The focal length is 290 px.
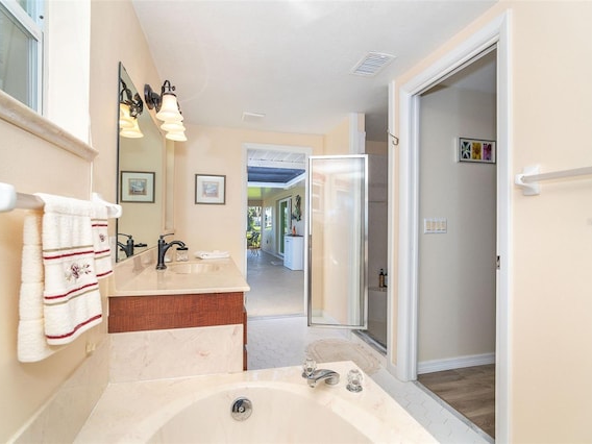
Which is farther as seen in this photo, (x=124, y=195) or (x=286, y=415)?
(x=124, y=195)

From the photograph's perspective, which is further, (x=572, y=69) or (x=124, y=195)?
(x=124, y=195)

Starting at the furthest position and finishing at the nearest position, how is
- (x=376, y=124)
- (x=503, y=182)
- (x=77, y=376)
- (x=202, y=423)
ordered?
(x=376, y=124) → (x=503, y=182) → (x=202, y=423) → (x=77, y=376)

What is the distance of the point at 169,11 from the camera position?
1.59 metres

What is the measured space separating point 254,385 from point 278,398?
114 millimetres

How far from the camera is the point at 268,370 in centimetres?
132

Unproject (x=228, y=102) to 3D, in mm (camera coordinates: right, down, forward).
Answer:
(-664, -1174, 2820)

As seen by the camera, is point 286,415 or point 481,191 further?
point 481,191

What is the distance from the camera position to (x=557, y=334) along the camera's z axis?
129 cm

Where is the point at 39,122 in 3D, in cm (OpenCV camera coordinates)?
(-61, -24, 68)

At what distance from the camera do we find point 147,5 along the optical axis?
5.05 feet

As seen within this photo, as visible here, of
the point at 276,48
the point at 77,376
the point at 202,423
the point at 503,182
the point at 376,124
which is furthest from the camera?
the point at 376,124

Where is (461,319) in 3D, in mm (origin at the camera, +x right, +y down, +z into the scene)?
(1434, 847, 2532)

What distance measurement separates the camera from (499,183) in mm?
1568

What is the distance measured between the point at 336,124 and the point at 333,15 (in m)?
1.91

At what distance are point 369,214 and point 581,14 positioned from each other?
239cm

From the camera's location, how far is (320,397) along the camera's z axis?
3.79 ft

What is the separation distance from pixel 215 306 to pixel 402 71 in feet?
7.22

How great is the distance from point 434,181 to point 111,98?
231 cm

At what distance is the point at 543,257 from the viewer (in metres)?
1.35

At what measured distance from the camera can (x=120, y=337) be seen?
3.92 ft

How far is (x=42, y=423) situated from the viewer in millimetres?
709

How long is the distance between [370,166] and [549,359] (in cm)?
261
